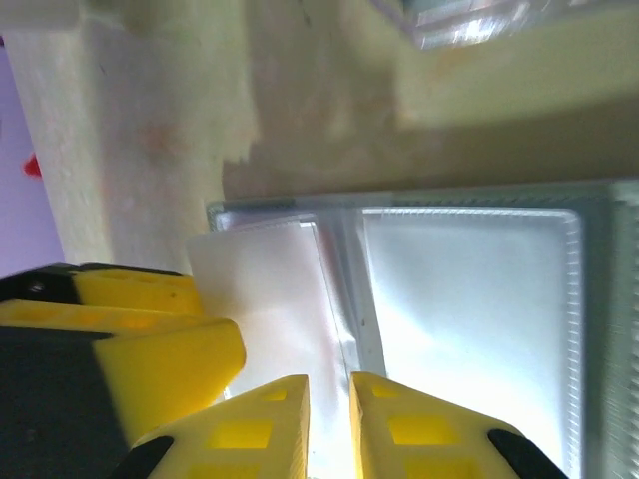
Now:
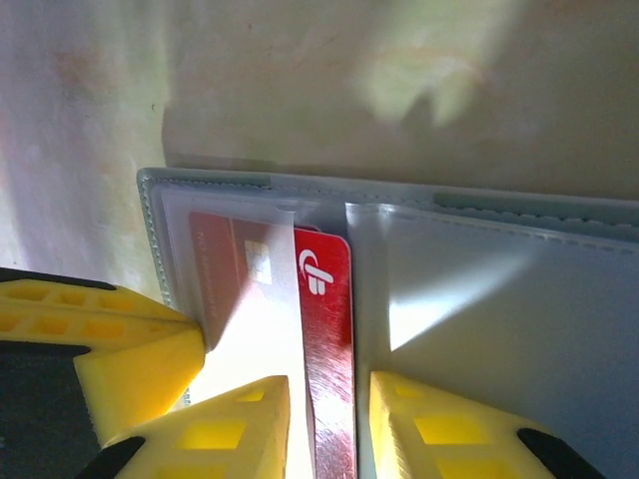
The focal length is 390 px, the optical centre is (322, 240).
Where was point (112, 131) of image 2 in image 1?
[186, 178]
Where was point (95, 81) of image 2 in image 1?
[174, 144]
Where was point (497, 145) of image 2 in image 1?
[423, 155]
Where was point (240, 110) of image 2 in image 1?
[270, 152]
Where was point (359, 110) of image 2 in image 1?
[343, 143]
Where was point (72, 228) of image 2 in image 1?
[156, 258]
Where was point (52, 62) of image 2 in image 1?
[145, 134]
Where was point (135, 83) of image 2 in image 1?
[201, 142]
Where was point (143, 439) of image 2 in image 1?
on the gripper
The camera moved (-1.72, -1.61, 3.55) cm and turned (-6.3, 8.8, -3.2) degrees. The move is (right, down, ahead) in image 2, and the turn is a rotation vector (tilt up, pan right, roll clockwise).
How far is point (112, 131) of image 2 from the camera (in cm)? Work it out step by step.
Match in image 1: (186, 178)
Lens distortion: small
Corrected for the turn = (186, 178) rotated by (6.3, -8.8, 3.2) degrees = (115, 117)
Disparity in y = 117 - 131 = -14 px
Pixels from centre = 117 - 240 = -123 px
Depth = (focal length · move down - pixels from centre · move ahead) / disparity = (390 · (-1.61) - (-123) · 3.55) / (-14) = (-627.9 - (-436.65)) / (-14) = -191.25 / (-14) = 13.7 cm
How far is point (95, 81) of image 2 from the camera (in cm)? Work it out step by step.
Match in image 1: (174, 144)
Lens distortion: small
Corrected for the turn = (174, 144) rotated by (6.3, -8.8, 3.2) degrees = (101, 77)
Disparity in x = 101 - 95 = 6 px, too small to triangulate
Depth by eye ≈ 14.3 cm
